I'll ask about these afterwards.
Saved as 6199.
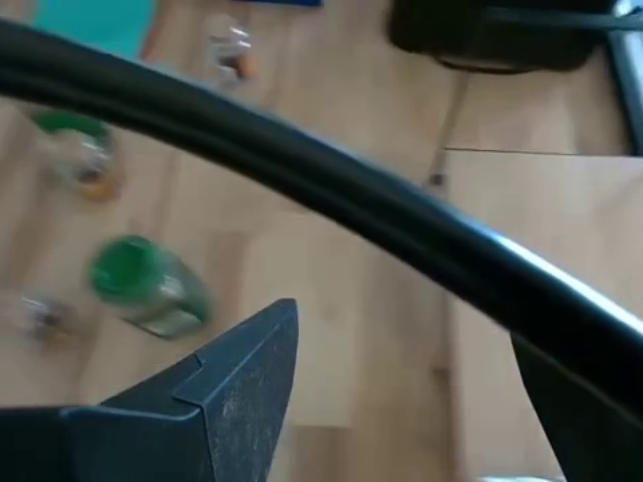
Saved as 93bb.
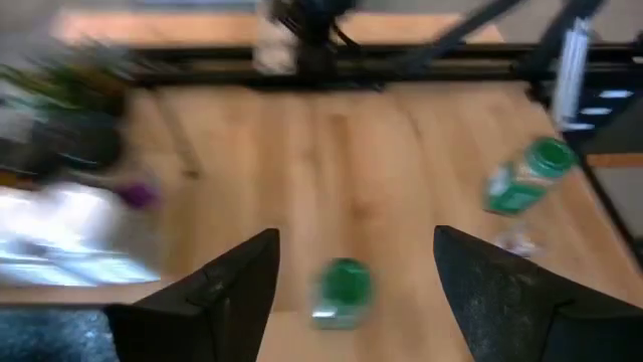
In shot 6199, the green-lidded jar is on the left.
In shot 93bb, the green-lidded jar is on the right.
